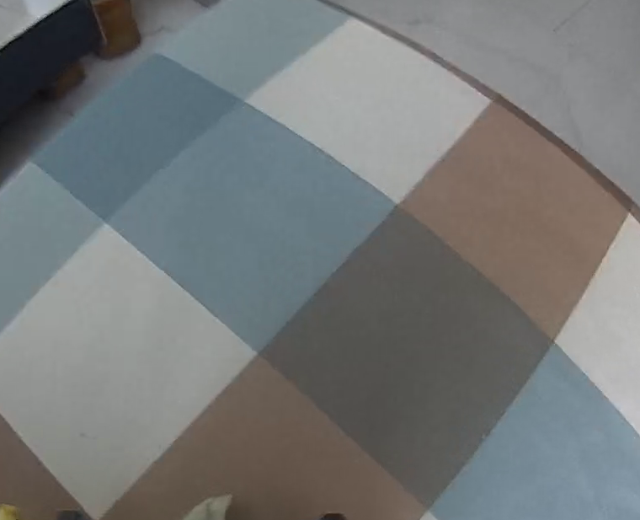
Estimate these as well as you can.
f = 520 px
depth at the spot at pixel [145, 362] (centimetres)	13.7
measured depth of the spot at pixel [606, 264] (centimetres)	16.2
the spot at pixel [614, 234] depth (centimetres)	16.8
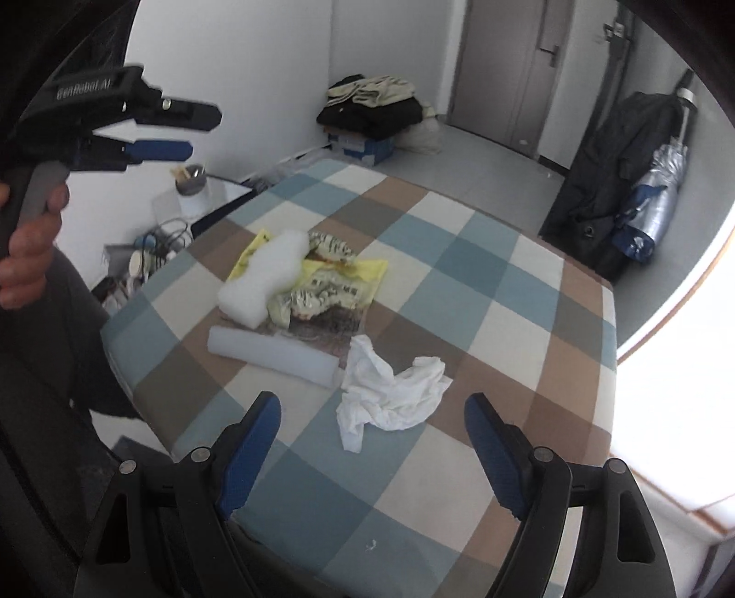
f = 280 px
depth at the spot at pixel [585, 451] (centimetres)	15.6
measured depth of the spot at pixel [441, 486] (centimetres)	15.0
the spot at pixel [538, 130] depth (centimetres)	163.1
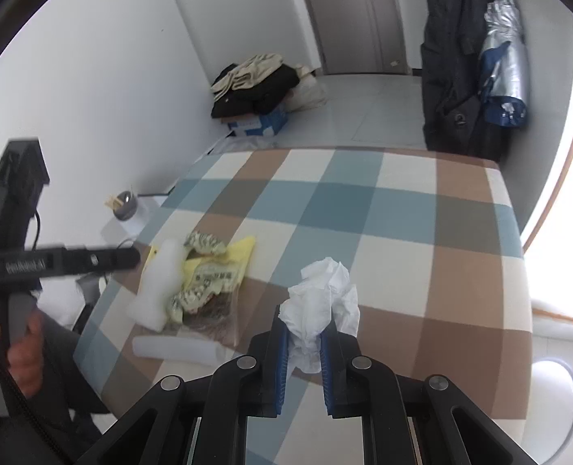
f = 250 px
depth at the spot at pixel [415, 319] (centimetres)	14.9
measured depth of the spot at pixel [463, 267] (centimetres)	15.9
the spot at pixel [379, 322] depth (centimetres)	15.7
